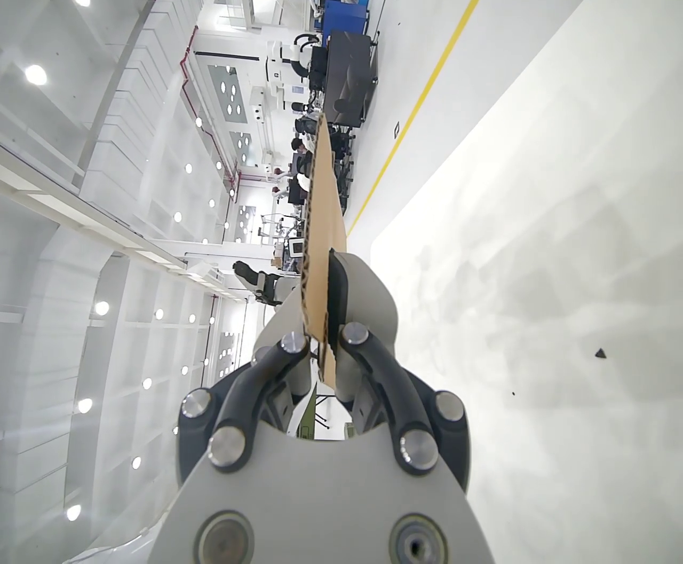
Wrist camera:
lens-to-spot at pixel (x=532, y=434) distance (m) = 0.22
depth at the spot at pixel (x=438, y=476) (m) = 0.05
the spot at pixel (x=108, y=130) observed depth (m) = 3.53
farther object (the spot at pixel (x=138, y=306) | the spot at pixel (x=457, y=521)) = spot at pixel (x=138, y=306)
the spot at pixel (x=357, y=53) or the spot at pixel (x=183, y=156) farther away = spot at pixel (x=183, y=156)
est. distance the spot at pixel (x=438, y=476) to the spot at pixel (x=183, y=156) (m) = 6.75
